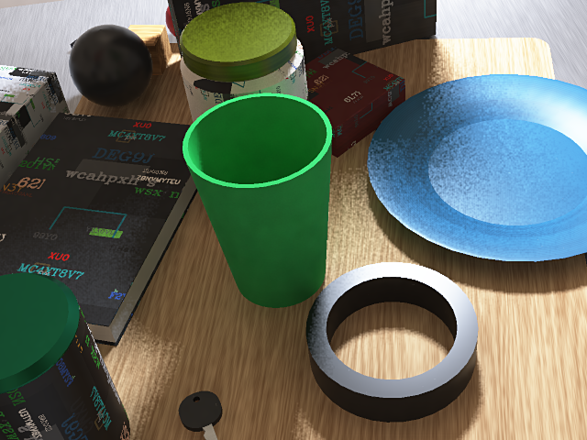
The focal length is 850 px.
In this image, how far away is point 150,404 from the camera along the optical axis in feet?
1.632

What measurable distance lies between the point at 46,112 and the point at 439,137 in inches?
12.20

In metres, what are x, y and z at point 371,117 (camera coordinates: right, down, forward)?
(0.059, -0.078, 0.647)

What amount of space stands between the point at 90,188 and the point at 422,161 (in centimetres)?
24.1

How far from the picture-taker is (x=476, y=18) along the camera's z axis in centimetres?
76.2

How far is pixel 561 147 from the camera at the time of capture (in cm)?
61.6

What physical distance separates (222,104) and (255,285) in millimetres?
112

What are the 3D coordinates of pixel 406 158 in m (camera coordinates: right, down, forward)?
(0.083, -0.045, 0.616)

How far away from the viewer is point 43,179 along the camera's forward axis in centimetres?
62.5

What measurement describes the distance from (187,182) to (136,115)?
4.85 inches

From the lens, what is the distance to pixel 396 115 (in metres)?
0.646

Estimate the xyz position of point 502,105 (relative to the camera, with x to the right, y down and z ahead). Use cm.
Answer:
(16.2, -8.9, 65.1)

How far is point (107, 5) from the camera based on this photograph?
2.775ft

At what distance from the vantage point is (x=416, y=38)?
0.743m

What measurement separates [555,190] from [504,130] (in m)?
0.074

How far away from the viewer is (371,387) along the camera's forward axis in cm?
46.0

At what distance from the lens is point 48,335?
1.308 ft
